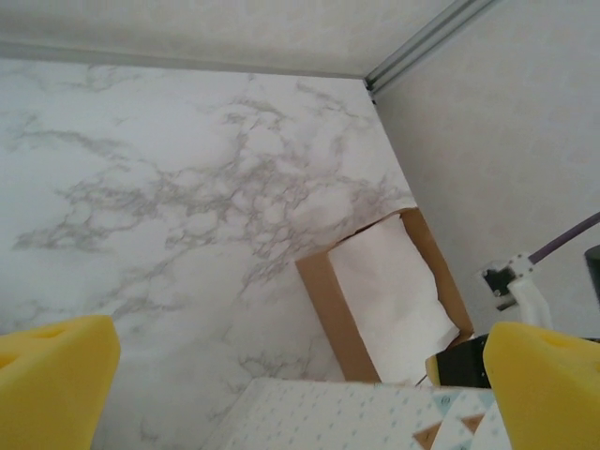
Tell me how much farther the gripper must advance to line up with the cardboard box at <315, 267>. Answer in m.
approximately 0.27 metres
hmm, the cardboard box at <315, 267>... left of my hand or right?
right
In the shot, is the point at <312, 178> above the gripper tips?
yes
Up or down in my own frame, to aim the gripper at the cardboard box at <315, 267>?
down
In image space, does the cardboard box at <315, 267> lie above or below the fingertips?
above
